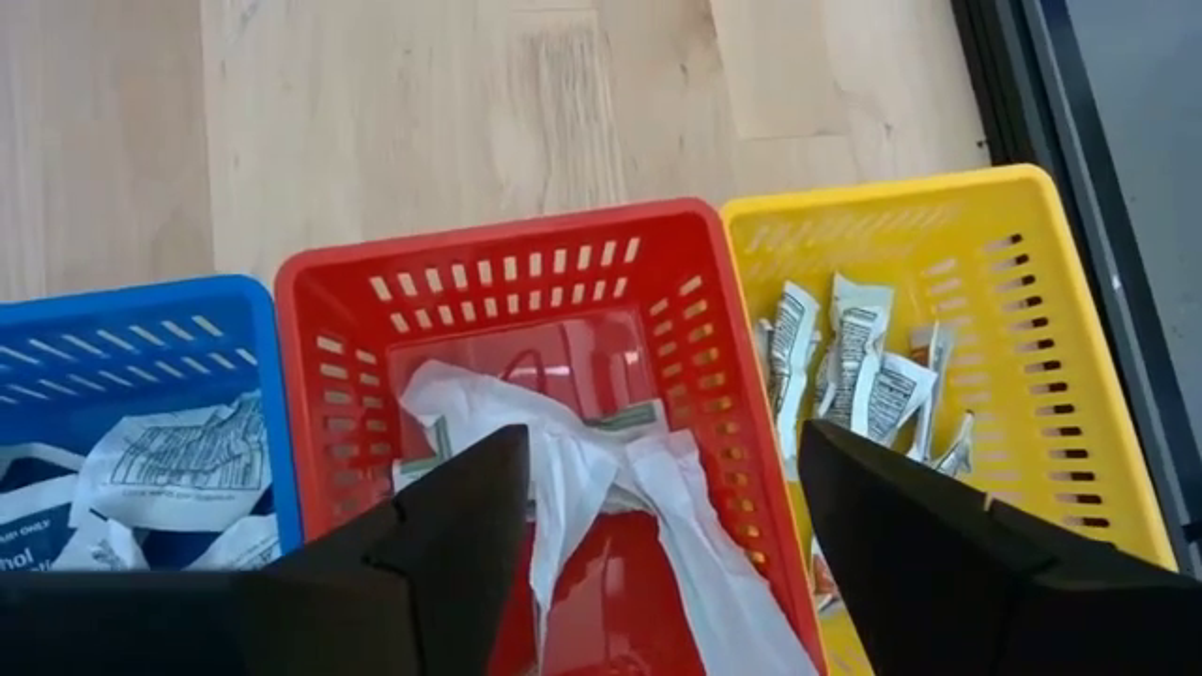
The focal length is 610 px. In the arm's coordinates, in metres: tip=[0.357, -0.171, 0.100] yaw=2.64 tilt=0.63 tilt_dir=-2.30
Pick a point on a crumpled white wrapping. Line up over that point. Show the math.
Crumpled white wrapping: at (566, 472)
Where the gripper would land: (595, 467)
Offset right in the picture ≈ -0.009 m
Offset up in the picture ≈ -0.003 m
Picture right, in the arm's axes = (cos(yaw), sin(yaw)) = (cos(2.64), sin(2.64)) = (-0.877, 0.481)
Picture up, in the arm's axes = (-sin(yaw), cos(yaw)) = (-0.481, -0.877)
Move = offset right × picture right + offset up × picture up = -0.009 × (-0.877, 0.481) + (-0.003) × (-0.481, -0.877) = (0.009, -0.002) m
Target = tip + move = (0.357, -0.171) + (0.009, -0.002) = (0.366, -0.173) m
Length of the move = √(0.009² + (-0.002)²) = 0.009 m
Lined up before moving (within 0.02 m)? 0.009 < 0.02, so yes
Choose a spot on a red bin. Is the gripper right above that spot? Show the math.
Red bin: at (498, 282)
Where the gripper would land: (595, 467)
Offset right in the picture ≈ -0.031 m
Offset up in the picture ≈ 0.050 m
Picture right, in the arm's axes = (cos(yaw), sin(yaw)) = (cos(2.64), sin(2.64)) = (-0.877, 0.481)
Picture up, in the arm's axes = (-sin(yaw), cos(yaw)) = (-0.481, -0.877)
Move = offset right × picture right + offset up × picture up = -0.031 × (-0.877, 0.481) + 0.050 × (-0.481, -0.877) = (0.003, -0.059) m
Target = tip + move = (0.357, -0.171) + (0.003, -0.059) = (0.360, -0.230) m
Length of the move = √(0.003² + (-0.059)²) = 0.059 m
Lined up (within 0.02 m)? 0.059 ≥ 0.02, so no
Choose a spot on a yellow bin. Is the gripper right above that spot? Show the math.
Yellow bin: at (940, 246)
Where the gripper would land: (595, 467)
Offset right in the picture ≈ 0.121 m
Offset up in the picture ≈ 0.077 m
Picture right, in the arm's axes = (cos(yaw), sin(yaw)) = (cos(2.64), sin(2.64)) = (-0.877, 0.481)
Picture up, in the arm's axes = (-sin(yaw), cos(yaw)) = (-0.481, -0.877)
Move = offset right × picture right + offset up × picture up = 0.121 × (-0.877, 0.481) + 0.077 × (-0.481, -0.877) = (-0.143, -0.009) m
Target = tip + move = (0.357, -0.171) + (-0.143, -0.009) = (0.214, -0.180) m
Length of the move = √((-0.143)² + (-0.009)²) = 0.143 m
Lined up (within 0.02 m)? 0.143 ≥ 0.02, so no
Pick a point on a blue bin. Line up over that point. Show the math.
Blue bin: at (113, 338)
Where the gripper would land: (595, 467)
Offset right in the picture ≈ -0.123 m
Offset up in the picture ≈ 0.027 m
Picture right, in the arm's axes = (cos(yaw), sin(yaw)) = (cos(2.64), sin(2.64)) = (-0.877, 0.481)
Picture up, in the arm's axes = (-sin(yaw), cos(yaw)) = (-0.481, -0.877)
Move = offset right × picture right + offset up × picture up = -0.123 × (-0.877, 0.481) + 0.027 × (-0.481, -0.877) = (0.095, -0.083) m
Target = tip + move = (0.357, -0.171) + (0.095, -0.083) = (0.452, -0.254) m
Length of the move = √(0.095² + (-0.083)²) = 0.126 m
Lined up before moving (within 0.02 m)? 0.126 ≥ 0.02, so no
